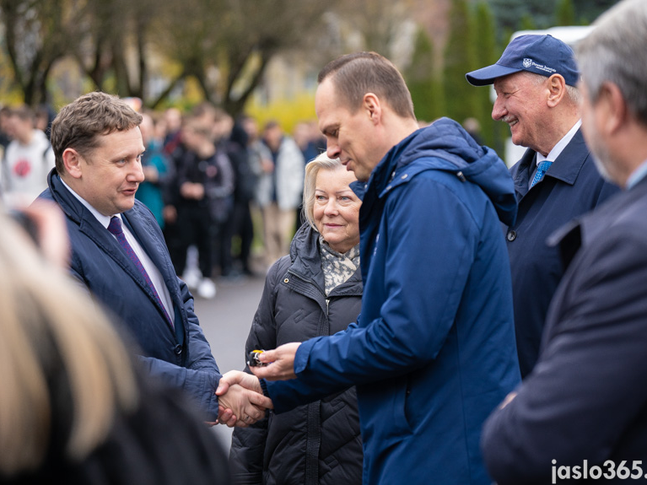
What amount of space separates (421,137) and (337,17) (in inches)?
1192

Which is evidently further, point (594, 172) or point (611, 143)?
point (594, 172)

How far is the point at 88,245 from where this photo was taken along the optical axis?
322 cm

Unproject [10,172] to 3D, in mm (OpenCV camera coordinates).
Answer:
(-4041, -904, 10513)

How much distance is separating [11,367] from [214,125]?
12.4 m

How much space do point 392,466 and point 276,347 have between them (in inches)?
44.8

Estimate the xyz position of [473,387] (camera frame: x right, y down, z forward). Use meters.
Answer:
(0.48, 0.46, 2.59)

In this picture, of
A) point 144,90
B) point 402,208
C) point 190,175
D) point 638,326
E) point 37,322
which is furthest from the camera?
point 144,90

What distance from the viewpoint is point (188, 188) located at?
12183 mm

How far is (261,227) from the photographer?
17.0 meters

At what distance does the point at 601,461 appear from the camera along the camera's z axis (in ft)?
5.82

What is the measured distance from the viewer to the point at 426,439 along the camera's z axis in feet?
8.51

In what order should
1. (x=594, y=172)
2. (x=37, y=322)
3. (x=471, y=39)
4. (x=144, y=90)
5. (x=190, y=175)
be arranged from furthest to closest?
(x=471, y=39) → (x=144, y=90) → (x=190, y=175) → (x=594, y=172) → (x=37, y=322)

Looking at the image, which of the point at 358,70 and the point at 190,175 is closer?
the point at 358,70

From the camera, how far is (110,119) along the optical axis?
3444 millimetres

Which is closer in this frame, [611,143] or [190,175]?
[611,143]

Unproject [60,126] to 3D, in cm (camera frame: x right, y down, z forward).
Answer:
(-111, -49, 345)

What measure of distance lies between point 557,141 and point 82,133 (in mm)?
2172

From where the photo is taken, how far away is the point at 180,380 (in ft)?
10.8

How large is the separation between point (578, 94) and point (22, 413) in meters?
3.36

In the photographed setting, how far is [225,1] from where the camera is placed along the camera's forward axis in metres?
24.4

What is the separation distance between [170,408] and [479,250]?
4.69 ft

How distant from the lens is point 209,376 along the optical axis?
3.45 m
